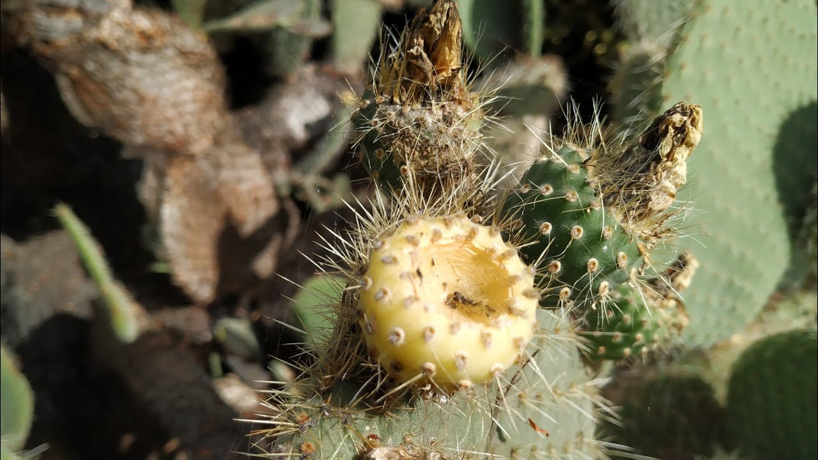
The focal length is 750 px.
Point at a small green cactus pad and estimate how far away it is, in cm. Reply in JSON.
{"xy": [455, 418], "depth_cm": 15.8}
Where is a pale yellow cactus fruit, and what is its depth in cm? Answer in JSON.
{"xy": [447, 303], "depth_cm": 13.2}
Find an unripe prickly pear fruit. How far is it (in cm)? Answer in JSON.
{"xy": [602, 206], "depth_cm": 15.3}
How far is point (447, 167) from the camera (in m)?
0.158
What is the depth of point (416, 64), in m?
0.154
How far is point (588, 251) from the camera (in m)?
0.155
